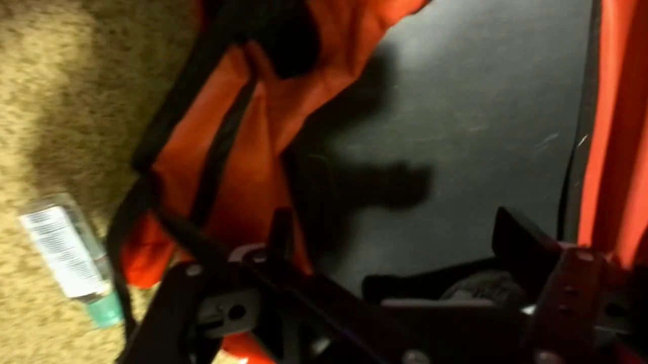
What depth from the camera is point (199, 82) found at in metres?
0.176

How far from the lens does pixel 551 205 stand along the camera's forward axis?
0.300 metres

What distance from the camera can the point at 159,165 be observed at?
21.0cm

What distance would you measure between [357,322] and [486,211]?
250mm

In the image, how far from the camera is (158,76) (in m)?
0.250

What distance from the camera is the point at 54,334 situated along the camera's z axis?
33.4 cm

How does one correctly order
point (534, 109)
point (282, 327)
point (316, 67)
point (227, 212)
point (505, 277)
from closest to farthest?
point (282, 327)
point (316, 67)
point (227, 212)
point (534, 109)
point (505, 277)

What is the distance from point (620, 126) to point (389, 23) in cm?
20.7

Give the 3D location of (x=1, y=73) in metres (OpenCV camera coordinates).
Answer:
(-0.214, -0.072, 0.244)

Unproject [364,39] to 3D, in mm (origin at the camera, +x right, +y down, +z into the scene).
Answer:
(19, -70, 180)

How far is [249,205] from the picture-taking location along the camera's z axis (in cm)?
24.2

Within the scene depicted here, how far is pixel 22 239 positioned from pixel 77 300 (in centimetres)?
6.5

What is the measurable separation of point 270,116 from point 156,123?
0.064 meters

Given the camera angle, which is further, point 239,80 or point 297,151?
point 297,151

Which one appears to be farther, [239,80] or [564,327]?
[239,80]

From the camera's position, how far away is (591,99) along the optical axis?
25.8 cm

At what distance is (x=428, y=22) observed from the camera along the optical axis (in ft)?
0.772

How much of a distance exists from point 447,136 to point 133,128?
0.225 meters

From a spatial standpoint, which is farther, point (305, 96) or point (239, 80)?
point (305, 96)

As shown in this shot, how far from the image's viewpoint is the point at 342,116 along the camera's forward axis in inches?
10.24

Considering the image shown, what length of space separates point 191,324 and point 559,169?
0.956ft

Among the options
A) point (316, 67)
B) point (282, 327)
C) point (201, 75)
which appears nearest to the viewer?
point (282, 327)

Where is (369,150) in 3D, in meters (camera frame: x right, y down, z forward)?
(0.031, -0.024, 0.272)
